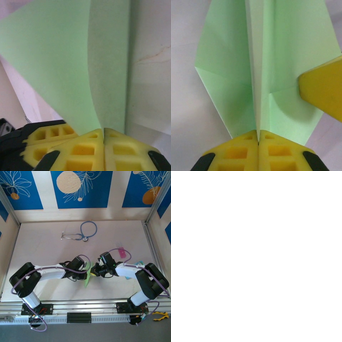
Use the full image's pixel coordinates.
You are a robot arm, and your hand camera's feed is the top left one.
Operator: In image terms, is the paper at (x=60, y=60) left of the end effector?
Robot: Yep.
Operator: How far ahead of your fingertips is the paper at (x=60, y=60), counting only the way the gripper faces in inches? No need to be exact.
Robot: 2 in.
Operator: Does the robot need to move its hand up or down, as its camera sees things, to point at the paper at (x=60, y=60)?
Robot: Up.
